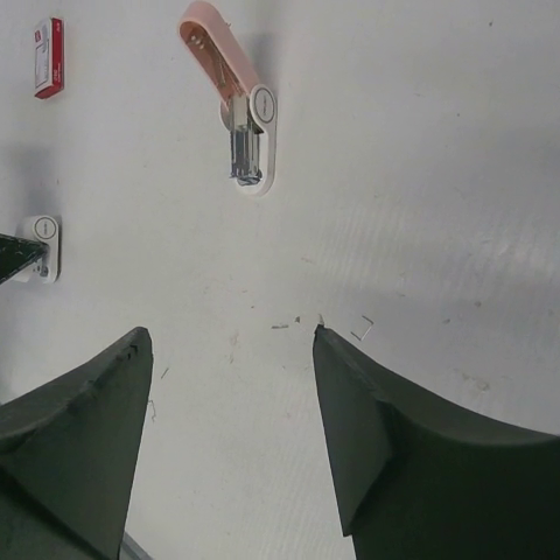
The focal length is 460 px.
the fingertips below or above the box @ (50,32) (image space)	Below.
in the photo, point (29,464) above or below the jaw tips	Below.
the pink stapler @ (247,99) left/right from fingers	Right 7 mm.
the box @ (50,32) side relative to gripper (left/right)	Left.
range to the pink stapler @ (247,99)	271 mm.
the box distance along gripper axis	387 mm.
